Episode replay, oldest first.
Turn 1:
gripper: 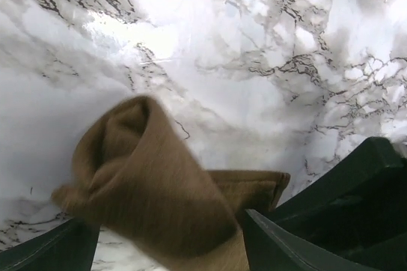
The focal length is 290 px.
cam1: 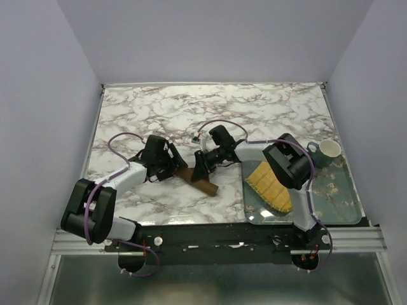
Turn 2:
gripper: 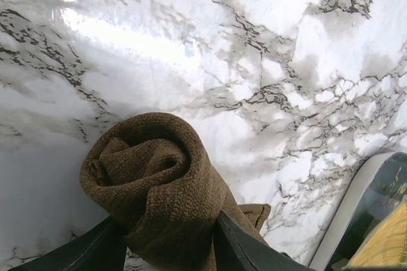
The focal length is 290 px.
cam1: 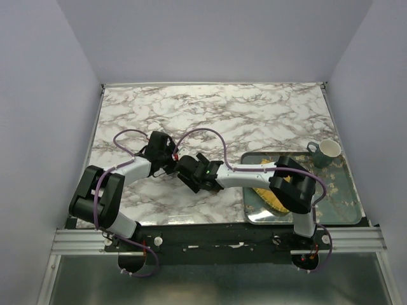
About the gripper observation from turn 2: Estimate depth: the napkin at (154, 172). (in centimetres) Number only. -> 12.1
